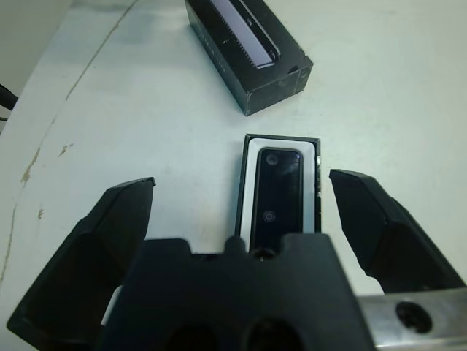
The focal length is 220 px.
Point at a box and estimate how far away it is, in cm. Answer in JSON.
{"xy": [263, 66], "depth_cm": 15.1}
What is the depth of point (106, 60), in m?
0.19
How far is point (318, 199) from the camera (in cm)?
12.7
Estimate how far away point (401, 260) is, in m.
0.07
